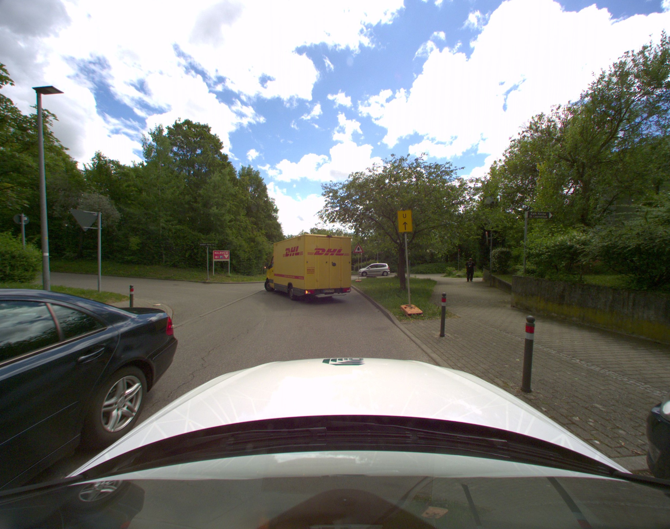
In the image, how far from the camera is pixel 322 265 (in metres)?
9.69

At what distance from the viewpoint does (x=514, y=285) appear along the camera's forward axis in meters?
7.89

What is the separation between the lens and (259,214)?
30.0 metres

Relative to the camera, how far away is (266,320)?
696 cm

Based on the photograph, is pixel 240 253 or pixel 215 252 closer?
pixel 215 252

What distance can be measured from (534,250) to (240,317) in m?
8.48

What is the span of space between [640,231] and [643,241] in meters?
0.30

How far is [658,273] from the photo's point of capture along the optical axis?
15.8ft

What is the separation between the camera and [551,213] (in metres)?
9.16

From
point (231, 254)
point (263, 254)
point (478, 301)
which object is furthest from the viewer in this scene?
point (263, 254)

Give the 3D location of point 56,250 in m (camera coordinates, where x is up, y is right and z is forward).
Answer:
(0.91, -21.46, 19.01)

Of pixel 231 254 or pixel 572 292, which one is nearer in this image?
pixel 572 292

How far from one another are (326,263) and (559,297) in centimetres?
704

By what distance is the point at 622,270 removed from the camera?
518 cm

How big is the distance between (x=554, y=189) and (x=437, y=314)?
22.4 ft

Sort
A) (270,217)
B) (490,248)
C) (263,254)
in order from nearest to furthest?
1. (490,248)
2. (263,254)
3. (270,217)

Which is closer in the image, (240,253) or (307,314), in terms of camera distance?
(307,314)

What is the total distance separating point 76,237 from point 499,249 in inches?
1207

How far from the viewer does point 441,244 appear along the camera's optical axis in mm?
18371

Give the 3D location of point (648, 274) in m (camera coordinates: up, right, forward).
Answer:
(-0.22, 5.88, 4.77)

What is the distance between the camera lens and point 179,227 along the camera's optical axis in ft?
62.8

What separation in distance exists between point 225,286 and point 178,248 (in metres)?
6.05

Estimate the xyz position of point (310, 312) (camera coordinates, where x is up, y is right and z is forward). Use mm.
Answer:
(-1558, -936, 8032)
